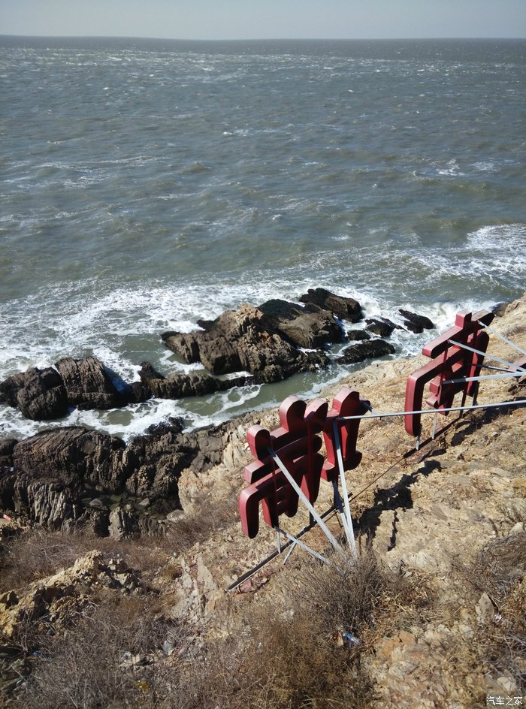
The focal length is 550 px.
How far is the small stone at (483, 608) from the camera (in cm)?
500.8
